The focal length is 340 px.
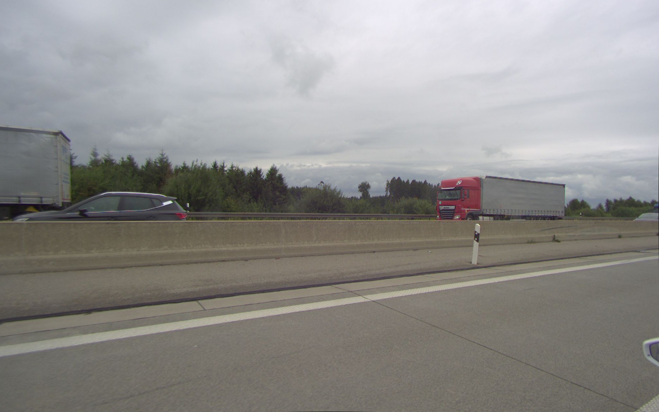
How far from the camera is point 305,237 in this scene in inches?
354

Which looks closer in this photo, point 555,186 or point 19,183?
point 19,183

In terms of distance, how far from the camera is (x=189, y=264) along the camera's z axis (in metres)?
7.23

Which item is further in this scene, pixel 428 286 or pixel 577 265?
pixel 577 265

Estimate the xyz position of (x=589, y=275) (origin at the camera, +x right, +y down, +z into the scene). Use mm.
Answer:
(5951, 1494, 7820)

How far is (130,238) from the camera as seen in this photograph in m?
7.00

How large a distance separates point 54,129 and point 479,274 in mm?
16365

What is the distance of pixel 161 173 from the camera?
50.0 m

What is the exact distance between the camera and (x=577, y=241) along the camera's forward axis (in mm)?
14936

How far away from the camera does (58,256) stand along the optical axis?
632cm

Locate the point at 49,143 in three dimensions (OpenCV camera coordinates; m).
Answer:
(-11.35, -2.52, 13.60)

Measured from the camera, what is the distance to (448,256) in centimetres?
986

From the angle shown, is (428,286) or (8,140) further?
(8,140)

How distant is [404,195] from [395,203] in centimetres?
464

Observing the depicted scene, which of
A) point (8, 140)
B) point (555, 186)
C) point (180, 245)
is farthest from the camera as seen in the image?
point (555, 186)

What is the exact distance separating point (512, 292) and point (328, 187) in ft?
156

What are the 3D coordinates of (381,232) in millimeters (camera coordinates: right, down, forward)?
(1529, 710, 10354)

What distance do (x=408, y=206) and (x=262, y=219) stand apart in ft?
209

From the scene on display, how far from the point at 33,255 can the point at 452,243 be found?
1125cm

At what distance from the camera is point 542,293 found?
20.1 feet

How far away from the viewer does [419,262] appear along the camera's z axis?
28.9 ft

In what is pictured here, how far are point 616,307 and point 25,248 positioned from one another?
33.0ft

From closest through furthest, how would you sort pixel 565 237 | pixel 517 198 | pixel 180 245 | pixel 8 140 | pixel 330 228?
1. pixel 180 245
2. pixel 330 228
3. pixel 8 140
4. pixel 565 237
5. pixel 517 198
